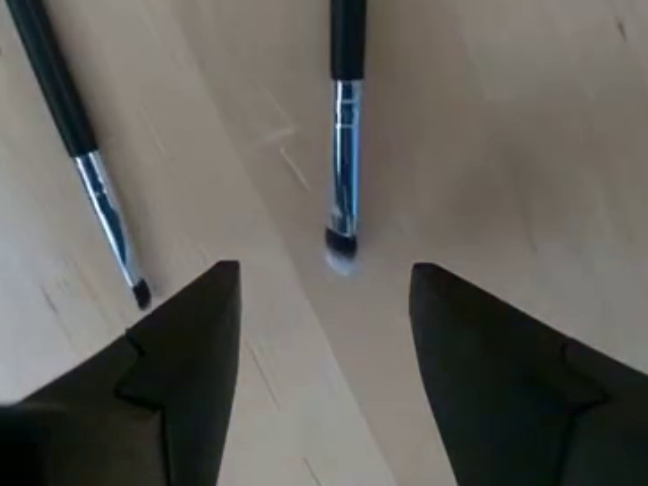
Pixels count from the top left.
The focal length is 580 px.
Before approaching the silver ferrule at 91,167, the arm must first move 2 inches to the left and 1 inch up.
